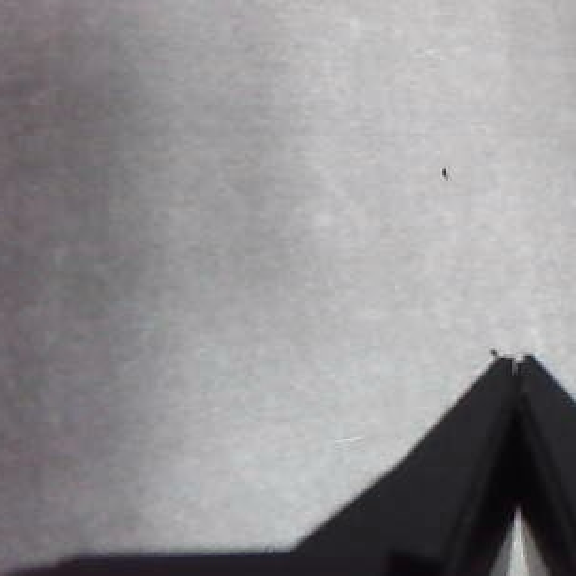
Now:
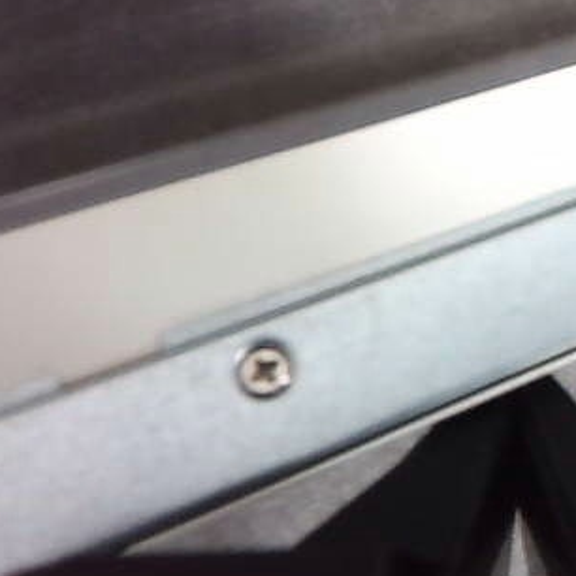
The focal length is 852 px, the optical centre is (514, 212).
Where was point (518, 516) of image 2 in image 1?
on the gripper
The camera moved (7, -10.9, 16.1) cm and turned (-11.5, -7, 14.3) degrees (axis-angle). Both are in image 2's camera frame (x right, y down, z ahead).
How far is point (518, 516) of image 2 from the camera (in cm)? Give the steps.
Match in image 1: it moves with the camera, so can't triangulate
Depth by eye ≈ 11.7 cm
